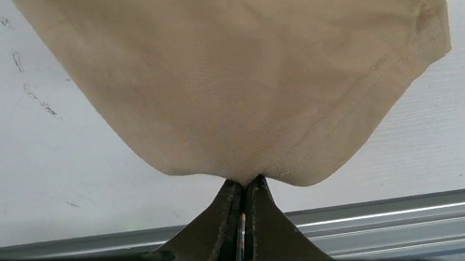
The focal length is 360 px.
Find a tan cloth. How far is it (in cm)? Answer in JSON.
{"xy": [242, 30], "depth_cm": 18.9}
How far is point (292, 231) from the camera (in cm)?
8.7
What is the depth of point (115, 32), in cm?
18.4
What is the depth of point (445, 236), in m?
0.301
